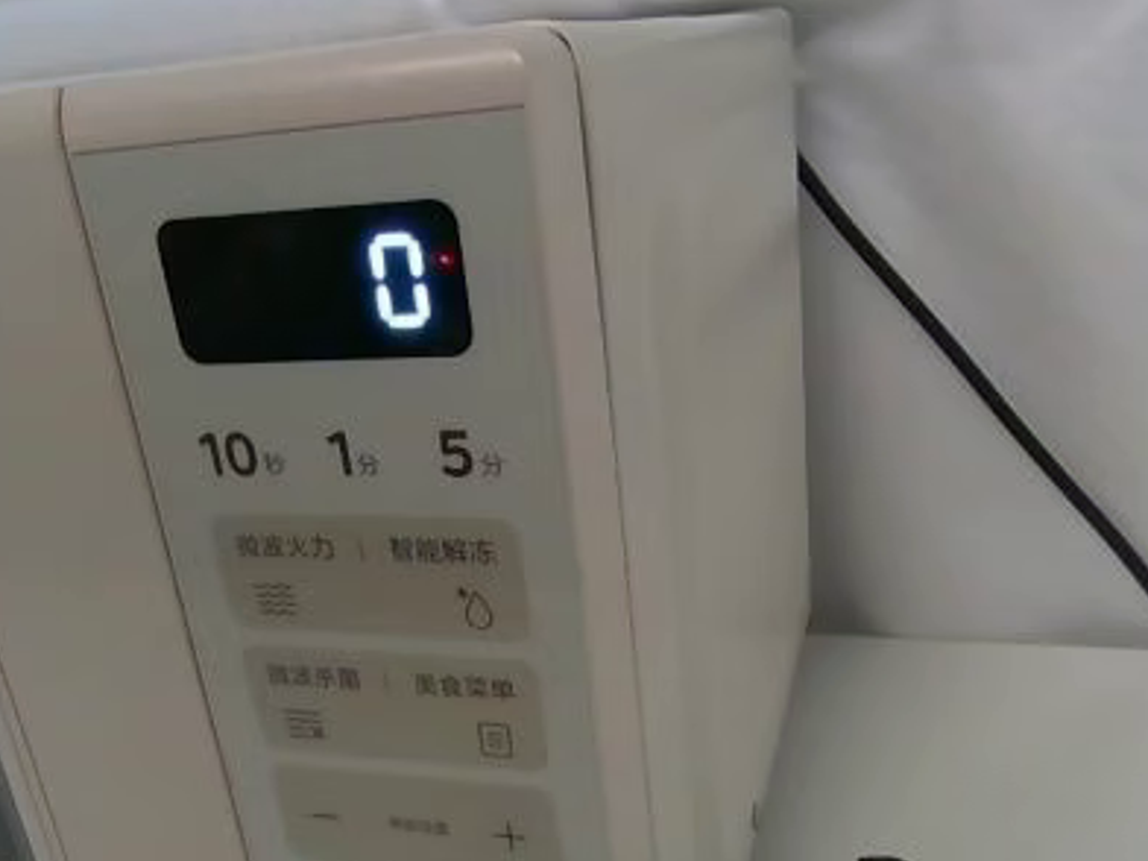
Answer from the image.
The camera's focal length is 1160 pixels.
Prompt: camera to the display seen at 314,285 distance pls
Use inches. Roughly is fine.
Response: around 7 in

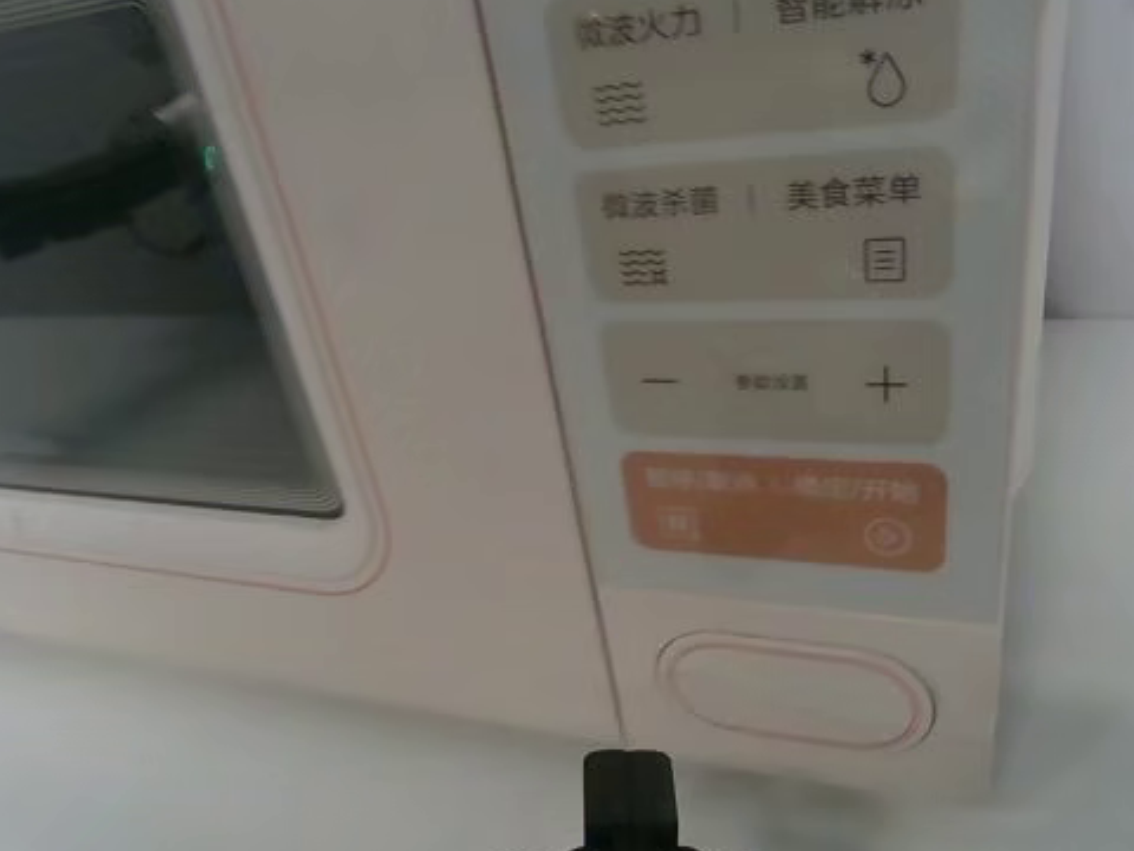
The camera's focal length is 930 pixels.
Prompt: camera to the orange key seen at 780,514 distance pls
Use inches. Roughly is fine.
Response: around 7 in

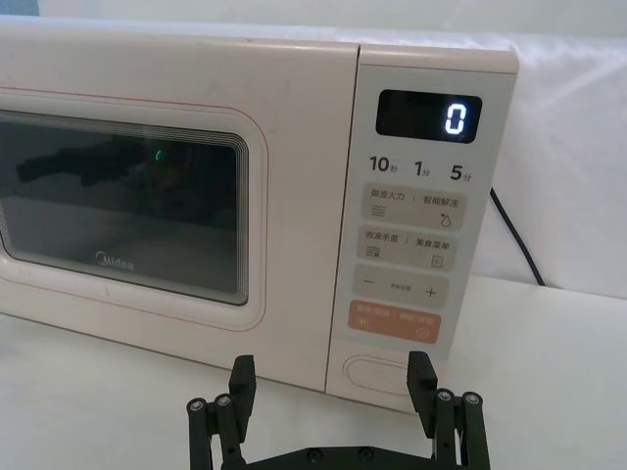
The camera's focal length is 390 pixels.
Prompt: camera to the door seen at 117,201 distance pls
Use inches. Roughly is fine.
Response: around 11 in

